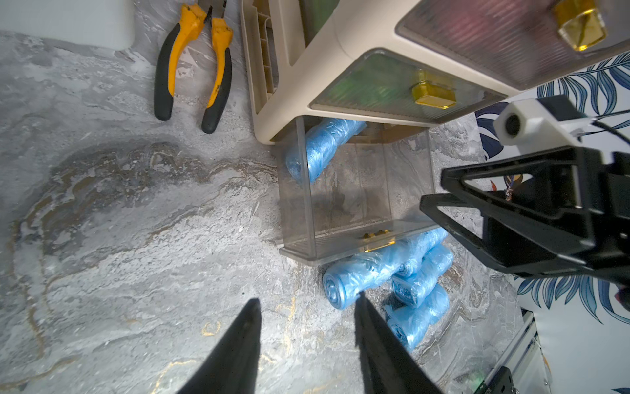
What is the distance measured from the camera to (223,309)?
0.19 meters

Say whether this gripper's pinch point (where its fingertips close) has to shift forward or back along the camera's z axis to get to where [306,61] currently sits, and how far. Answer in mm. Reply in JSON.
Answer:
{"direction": "forward", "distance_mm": 37}

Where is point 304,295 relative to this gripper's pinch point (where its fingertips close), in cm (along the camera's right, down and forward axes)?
(-0.7, 5.6, 13.8)

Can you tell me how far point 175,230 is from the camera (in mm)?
181

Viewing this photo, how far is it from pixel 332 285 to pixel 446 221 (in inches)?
4.85

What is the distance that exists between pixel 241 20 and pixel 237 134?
118 mm

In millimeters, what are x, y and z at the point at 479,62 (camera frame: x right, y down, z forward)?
(103, -71, 133)

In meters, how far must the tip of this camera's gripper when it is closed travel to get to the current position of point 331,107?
0.13

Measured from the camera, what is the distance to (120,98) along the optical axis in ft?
0.58

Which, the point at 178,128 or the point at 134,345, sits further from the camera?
the point at 178,128

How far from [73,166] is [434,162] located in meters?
0.48

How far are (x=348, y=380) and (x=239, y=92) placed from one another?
1.039 ft

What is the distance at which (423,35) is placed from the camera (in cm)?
10.6

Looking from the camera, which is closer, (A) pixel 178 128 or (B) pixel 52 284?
(B) pixel 52 284

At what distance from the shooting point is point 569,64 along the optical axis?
0.14 metres

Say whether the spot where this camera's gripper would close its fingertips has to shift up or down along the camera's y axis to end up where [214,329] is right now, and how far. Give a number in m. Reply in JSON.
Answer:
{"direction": "down", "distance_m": 0.061}

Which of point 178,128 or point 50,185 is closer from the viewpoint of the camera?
point 50,185

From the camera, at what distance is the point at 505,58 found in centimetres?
13.1

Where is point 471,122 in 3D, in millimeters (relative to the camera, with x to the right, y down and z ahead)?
(387, -147, 530)

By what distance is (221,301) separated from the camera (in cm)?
19.1

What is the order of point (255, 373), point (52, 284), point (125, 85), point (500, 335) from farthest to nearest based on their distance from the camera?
1. point (500, 335)
2. point (125, 85)
3. point (52, 284)
4. point (255, 373)

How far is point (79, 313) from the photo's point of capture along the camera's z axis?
14.7 centimetres

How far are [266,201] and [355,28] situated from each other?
0.537 feet

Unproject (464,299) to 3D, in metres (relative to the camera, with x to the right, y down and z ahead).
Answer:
(0.275, 0.187, 0.393)

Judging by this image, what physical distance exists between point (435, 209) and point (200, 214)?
0.21 meters

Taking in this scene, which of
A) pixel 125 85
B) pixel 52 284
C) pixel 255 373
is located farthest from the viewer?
pixel 125 85

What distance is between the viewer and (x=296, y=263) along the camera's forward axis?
23.4 cm
